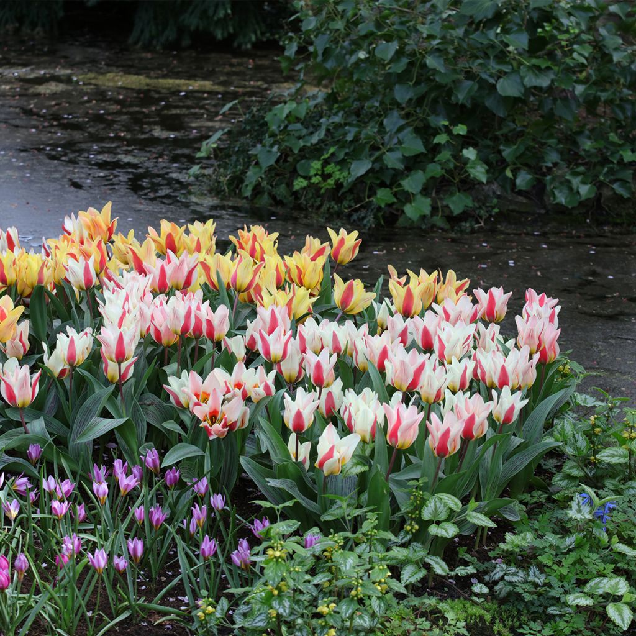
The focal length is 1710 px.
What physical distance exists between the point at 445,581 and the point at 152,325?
3.72ft

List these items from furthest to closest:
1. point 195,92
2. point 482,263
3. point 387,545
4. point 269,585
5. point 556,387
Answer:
point 195,92, point 482,263, point 556,387, point 387,545, point 269,585

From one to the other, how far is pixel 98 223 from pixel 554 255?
16.2 feet

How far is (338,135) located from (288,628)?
804 centimetres

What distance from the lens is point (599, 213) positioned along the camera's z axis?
39.2 ft

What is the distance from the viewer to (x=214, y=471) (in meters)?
4.65

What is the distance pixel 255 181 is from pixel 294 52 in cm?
100

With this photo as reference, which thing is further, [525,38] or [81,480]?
[525,38]

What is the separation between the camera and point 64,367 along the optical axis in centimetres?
475

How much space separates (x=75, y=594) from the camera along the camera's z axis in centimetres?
390

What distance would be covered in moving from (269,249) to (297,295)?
835 millimetres

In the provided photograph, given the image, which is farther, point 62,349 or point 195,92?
point 195,92

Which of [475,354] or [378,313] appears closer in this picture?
[475,354]

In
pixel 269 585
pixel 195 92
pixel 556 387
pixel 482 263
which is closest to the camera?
pixel 269 585

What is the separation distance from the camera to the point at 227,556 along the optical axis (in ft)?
15.0

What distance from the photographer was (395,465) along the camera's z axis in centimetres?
467

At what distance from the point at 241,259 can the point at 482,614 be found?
1.72 m

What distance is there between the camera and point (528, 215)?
39.3 ft

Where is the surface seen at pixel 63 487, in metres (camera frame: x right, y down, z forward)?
(-0.62, 0.41, 4.17)

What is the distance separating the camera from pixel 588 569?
14.2 ft

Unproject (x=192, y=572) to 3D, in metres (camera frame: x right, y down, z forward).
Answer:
(-0.31, 0.64, 4.29)

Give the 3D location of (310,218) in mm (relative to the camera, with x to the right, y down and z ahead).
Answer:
(-49, -682, 11766)

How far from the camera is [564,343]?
8.07 m
